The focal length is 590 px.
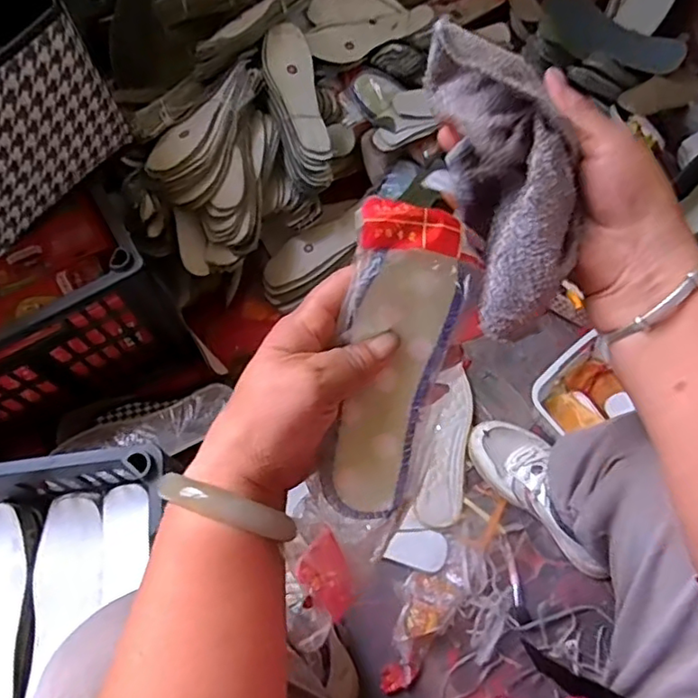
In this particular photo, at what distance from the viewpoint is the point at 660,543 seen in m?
0.365

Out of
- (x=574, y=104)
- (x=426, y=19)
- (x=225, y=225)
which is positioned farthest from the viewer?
(x=426, y=19)

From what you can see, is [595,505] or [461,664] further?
[461,664]

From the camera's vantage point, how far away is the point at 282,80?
0.864m

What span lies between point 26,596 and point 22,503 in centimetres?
9.8

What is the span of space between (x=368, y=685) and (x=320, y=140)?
72.9cm

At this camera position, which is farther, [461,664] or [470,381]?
[470,381]

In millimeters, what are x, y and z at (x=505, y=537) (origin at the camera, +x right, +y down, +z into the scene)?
(206, 249, 775)

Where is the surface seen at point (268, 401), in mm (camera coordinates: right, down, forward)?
(-38, 25, 277)

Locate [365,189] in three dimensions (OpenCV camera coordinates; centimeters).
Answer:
(2.8, -26.4, 97.6)

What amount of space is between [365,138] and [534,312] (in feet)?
2.363

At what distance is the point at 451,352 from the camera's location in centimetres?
33.6

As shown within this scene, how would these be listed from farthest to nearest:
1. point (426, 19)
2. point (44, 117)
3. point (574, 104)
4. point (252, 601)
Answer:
point (426, 19) → point (44, 117) → point (574, 104) → point (252, 601)

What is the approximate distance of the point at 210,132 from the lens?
809mm

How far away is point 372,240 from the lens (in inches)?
11.58

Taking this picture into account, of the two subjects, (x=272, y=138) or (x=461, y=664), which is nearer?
(x=461, y=664)

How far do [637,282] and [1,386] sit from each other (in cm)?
71.2

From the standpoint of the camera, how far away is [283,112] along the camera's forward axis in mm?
844

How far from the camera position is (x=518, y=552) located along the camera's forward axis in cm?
77.1

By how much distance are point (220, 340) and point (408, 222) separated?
65.9cm

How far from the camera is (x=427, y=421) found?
1.082ft

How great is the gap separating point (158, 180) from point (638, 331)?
658 millimetres

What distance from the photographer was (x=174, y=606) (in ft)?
0.870
